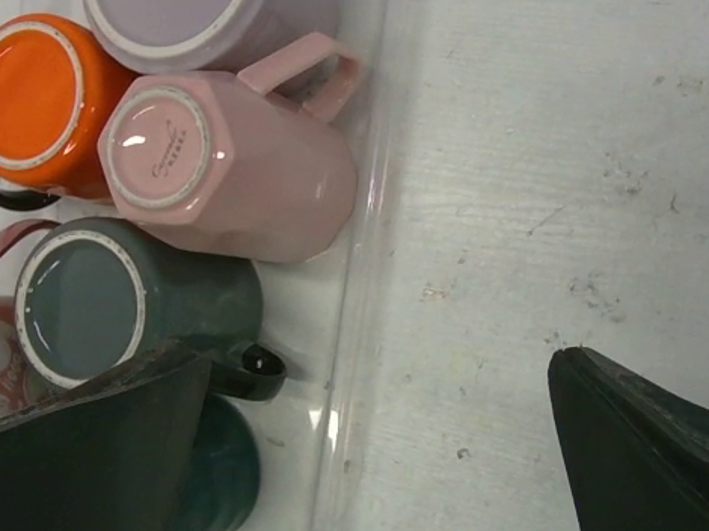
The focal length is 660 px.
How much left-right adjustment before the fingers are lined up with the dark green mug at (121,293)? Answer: left: 111 mm
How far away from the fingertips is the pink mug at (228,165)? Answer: approximately 126 mm
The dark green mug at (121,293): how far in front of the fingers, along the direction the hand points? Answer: approximately 94 mm
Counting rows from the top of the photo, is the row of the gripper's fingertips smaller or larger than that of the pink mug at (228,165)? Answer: larger
